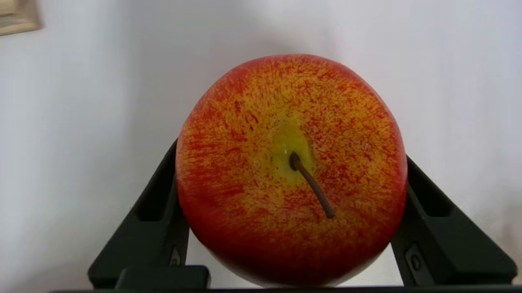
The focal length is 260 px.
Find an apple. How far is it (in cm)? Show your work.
Position in the image: (290, 104)
Opposite edges: (175, 170), (406, 170)
Size in the image = 406 − 175 = 231 px
True size ≈ 6.6 cm
Distance from the camera = focal length × true size / size in the image = 260 × 6.6 / 231 = 7.4 cm
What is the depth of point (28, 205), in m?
0.131
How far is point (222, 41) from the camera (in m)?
0.146
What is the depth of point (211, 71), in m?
0.144
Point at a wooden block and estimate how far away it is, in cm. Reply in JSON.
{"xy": [18, 21], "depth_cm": 13.4}
